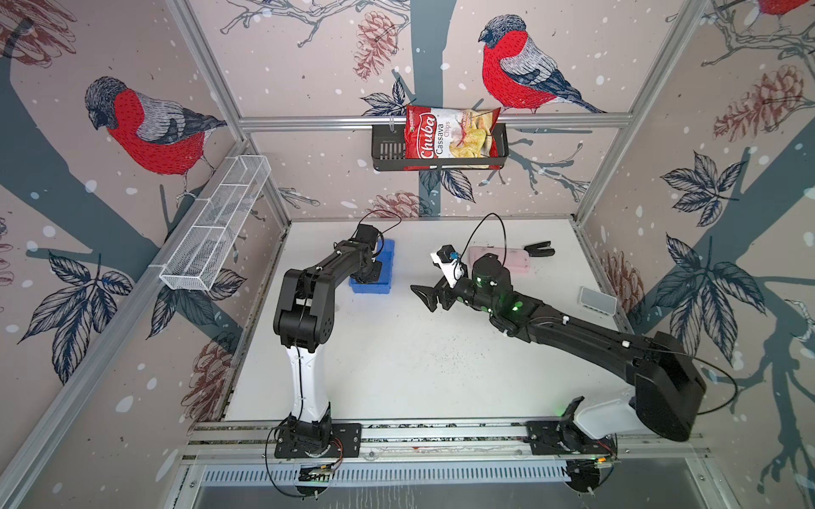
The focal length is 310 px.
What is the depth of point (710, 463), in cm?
72.4
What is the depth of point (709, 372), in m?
0.723
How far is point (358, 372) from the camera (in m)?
0.861
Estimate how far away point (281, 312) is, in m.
0.563
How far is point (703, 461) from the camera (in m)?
0.725
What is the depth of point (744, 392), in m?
0.651
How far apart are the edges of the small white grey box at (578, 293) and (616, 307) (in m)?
0.117
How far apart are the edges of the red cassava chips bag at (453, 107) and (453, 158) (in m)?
0.137
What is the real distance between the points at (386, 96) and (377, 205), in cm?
42.5
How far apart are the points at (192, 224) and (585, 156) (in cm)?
118.6
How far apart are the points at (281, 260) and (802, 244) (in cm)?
130.6
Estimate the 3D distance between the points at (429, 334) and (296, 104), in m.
0.799
